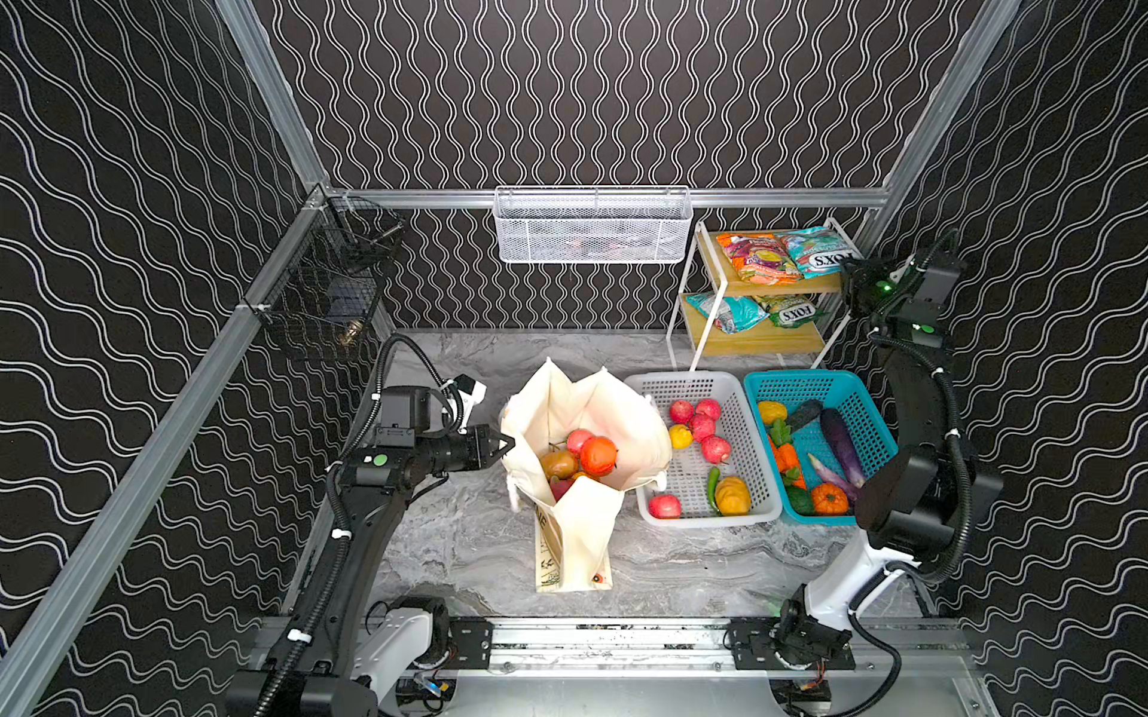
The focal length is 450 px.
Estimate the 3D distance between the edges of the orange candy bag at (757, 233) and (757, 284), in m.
0.118
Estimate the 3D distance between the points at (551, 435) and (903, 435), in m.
0.644
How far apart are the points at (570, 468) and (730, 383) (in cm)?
41.7
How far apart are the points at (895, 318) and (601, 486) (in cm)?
47.6
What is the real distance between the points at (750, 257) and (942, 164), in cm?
39.5
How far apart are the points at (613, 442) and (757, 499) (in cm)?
30.0
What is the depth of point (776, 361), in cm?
116.3
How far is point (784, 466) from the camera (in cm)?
94.8
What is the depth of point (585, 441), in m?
0.920
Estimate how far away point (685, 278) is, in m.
1.056
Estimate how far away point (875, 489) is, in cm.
52.9
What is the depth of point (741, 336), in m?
0.993
